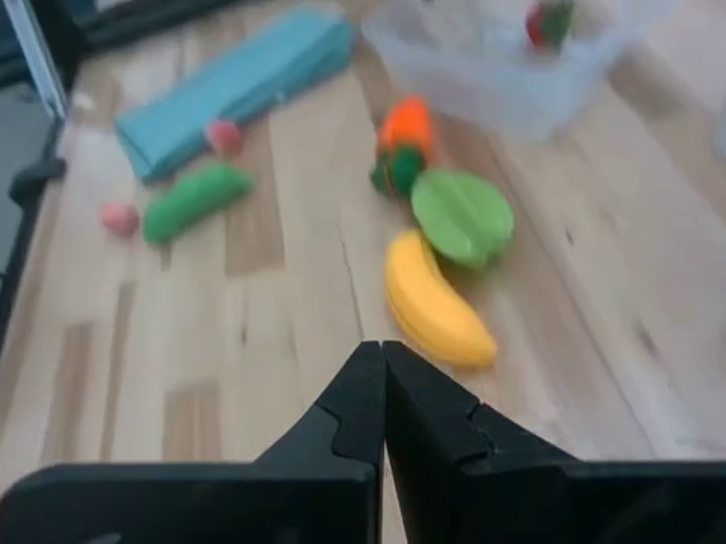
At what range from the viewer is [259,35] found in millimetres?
505

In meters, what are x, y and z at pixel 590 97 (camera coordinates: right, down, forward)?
(0.168, -0.130, 0.374)

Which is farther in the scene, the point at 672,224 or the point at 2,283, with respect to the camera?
the point at 2,283

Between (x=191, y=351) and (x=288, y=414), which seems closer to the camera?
(x=288, y=414)

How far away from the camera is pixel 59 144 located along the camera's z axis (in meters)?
0.499

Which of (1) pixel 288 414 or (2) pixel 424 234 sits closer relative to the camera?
(1) pixel 288 414

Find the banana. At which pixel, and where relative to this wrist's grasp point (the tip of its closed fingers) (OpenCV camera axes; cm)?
(439, 319), offset (3.6, 0.6, 15.6)

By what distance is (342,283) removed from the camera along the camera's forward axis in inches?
12.87

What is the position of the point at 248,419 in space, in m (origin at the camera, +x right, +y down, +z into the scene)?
(-0.068, 0.087, 0.287)

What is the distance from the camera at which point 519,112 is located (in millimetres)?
331

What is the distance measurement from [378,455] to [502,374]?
226mm

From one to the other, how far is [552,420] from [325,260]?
0.561 feet

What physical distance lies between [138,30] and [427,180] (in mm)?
469

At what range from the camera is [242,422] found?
286 mm

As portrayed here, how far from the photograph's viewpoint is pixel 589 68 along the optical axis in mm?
296

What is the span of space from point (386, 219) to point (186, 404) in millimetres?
180

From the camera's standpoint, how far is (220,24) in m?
0.565

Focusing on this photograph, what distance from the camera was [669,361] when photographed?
0.258 meters
